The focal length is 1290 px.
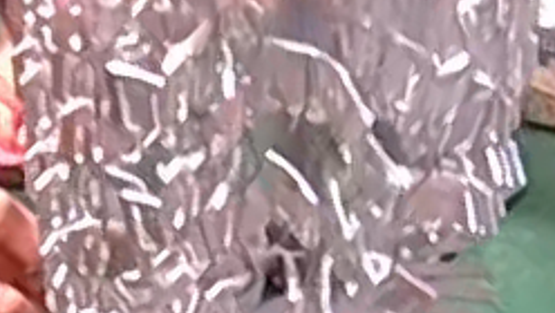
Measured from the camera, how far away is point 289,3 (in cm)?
43.6

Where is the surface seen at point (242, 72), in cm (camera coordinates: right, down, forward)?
(-1.2, -2.9, 45.4)

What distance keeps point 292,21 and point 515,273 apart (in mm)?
705

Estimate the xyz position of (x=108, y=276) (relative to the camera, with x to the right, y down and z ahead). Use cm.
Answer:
(-6.9, 4.9, 54.0)

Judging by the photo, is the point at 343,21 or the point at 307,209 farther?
the point at 307,209

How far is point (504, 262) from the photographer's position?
1.110 metres

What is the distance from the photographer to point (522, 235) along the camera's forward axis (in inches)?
44.91

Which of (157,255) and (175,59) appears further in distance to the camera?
(157,255)

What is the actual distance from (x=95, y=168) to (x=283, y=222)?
7.5 cm

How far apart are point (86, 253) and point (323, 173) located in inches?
4.42

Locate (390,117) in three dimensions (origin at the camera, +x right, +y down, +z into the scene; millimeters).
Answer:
(41, -14, 473)

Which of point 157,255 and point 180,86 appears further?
point 157,255

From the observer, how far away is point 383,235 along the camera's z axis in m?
0.519

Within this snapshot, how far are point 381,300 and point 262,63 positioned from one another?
0.147m

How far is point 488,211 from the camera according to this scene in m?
0.554

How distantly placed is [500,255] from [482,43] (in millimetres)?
641

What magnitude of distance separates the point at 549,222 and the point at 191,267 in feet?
2.354

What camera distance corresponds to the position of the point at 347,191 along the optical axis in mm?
502

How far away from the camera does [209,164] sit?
0.476 m

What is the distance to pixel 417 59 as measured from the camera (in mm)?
460

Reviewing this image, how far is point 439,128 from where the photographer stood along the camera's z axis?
498mm
